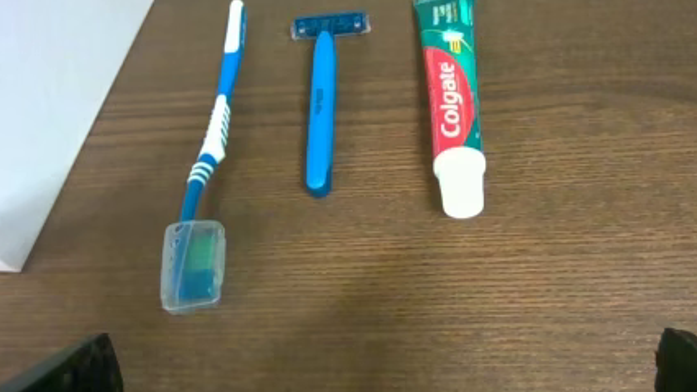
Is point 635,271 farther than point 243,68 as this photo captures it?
No

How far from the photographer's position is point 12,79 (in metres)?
0.235

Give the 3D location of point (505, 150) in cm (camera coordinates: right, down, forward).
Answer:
(7.2, -2.1, 23.8)

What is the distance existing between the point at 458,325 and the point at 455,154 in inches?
2.66

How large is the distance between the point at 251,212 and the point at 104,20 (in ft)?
0.482

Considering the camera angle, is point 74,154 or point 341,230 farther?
point 74,154

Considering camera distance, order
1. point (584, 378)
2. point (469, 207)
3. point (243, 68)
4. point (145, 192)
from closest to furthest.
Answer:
1. point (584, 378)
2. point (469, 207)
3. point (145, 192)
4. point (243, 68)

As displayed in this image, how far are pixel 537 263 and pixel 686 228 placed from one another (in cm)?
6.1

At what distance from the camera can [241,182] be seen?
25.3 cm

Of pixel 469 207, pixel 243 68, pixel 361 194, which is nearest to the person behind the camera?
pixel 469 207

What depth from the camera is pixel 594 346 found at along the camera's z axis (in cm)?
18.8

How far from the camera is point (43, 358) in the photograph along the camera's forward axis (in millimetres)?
223

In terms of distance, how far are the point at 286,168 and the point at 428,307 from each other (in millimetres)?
95

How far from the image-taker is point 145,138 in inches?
10.97

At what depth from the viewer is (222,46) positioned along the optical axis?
309 mm

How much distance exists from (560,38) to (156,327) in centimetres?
23.7

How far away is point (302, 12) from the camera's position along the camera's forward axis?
31.4 centimetres

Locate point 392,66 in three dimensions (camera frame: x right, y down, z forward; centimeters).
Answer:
(2.4, -6.9, 27.8)

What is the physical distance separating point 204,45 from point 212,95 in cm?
4.3

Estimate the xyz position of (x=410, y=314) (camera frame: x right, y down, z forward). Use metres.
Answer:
(0.024, 0.045, 0.206)

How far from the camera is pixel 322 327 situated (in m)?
0.210

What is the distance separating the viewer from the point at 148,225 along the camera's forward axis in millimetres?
249

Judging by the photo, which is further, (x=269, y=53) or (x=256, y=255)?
(x=269, y=53)
